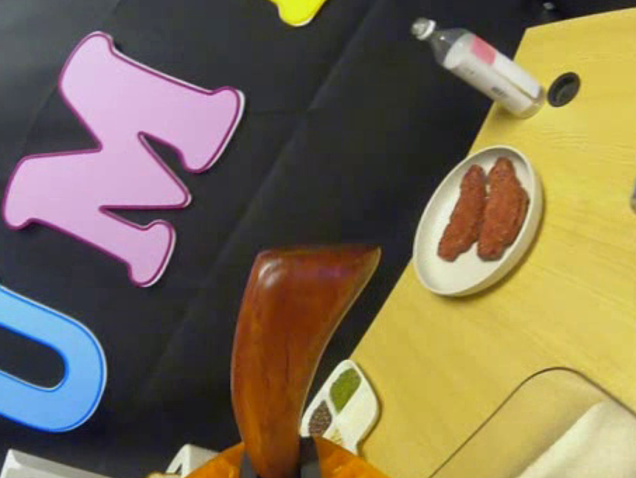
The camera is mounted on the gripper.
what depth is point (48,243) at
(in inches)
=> about 24.6 in
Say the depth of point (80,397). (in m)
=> about 0.658 m
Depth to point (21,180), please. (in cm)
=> about 59.6 cm
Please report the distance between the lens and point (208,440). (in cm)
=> about 72.2 cm
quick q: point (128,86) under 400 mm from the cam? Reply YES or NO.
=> NO
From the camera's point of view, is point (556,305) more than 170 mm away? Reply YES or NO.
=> YES
